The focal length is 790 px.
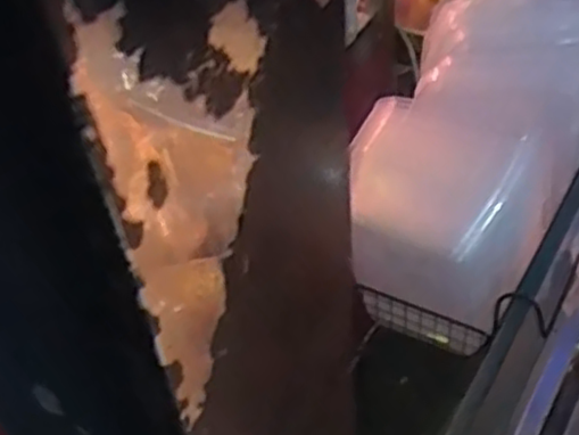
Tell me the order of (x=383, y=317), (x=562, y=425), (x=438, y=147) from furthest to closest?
(x=383, y=317) > (x=438, y=147) > (x=562, y=425)

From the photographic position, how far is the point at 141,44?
0.187ft

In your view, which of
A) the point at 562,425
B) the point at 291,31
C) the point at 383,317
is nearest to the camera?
the point at 291,31

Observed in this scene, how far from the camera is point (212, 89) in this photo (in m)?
0.066

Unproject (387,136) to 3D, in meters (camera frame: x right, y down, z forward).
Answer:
(0.074, -0.060, 0.592)

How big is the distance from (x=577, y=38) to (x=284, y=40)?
65.0 centimetres

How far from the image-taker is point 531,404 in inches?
17.78

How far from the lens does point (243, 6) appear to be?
0.067m

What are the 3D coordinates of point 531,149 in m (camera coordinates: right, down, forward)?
(0.179, -0.050, 0.575)

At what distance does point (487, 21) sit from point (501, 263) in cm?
21.4

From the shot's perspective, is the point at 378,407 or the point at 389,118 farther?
the point at 378,407

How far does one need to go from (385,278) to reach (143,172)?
21.63 inches

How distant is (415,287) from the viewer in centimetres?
59.3

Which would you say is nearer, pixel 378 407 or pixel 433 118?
pixel 433 118

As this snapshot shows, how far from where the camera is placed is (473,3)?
2.243 ft

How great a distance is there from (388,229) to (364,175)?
0.151 feet

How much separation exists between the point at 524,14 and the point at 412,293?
0.870 feet

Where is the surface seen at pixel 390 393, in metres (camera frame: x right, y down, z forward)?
(0.143, 0.247, 1.080)

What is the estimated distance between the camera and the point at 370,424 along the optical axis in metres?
1.091

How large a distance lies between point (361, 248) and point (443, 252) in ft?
0.217

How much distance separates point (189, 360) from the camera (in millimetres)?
76

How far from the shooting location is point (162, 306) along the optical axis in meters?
0.069

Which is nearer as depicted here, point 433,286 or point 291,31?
point 291,31
